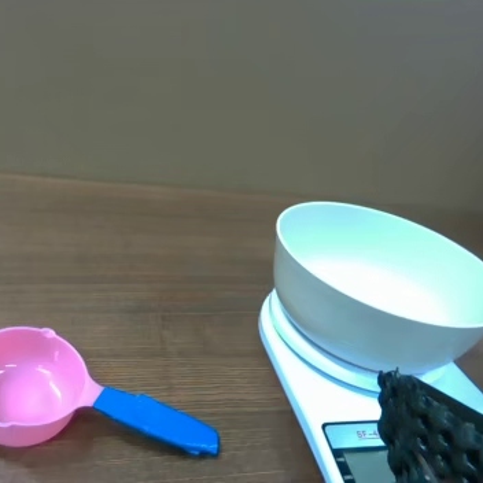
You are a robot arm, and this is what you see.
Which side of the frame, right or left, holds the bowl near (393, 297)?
right
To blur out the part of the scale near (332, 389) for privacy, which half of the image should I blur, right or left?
right
